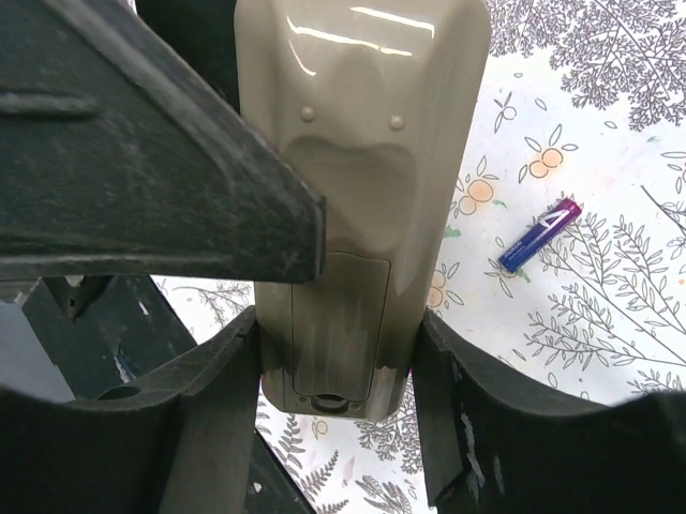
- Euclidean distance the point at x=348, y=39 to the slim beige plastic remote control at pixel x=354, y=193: 3cm
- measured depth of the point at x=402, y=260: 10cm
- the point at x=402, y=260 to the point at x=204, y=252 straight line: 6cm
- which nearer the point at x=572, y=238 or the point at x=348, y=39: The point at x=348, y=39
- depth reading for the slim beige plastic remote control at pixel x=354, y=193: 9cm
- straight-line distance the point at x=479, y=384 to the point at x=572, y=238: 15cm
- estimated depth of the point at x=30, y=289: 36cm
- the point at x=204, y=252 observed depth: 6cm
